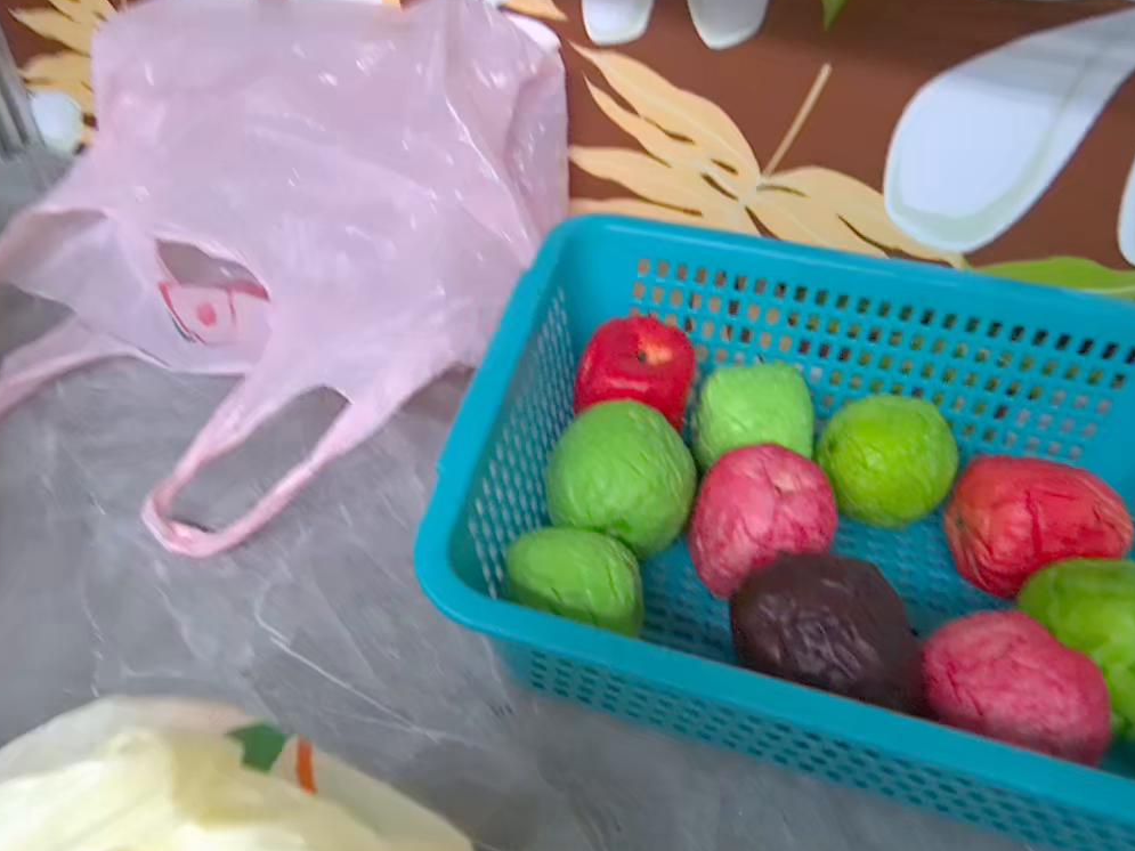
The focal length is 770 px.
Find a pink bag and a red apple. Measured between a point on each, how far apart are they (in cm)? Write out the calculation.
Pink bag: pixel (331, 142), depth ≈ 44.5 cm
Red apple: pixel (635, 365), depth ≈ 40.6 cm
Gap in the image plane ≈ 21.0 cm
Depth gap = 44.5 - 40.6 = 3.9 cm
Distance = √(gap in the image plane² + depth gap²) = √(21.0² + 3.9²) = 21.4 cm
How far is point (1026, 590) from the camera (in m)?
0.350
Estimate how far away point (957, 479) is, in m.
0.393
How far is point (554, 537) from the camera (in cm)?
33.8
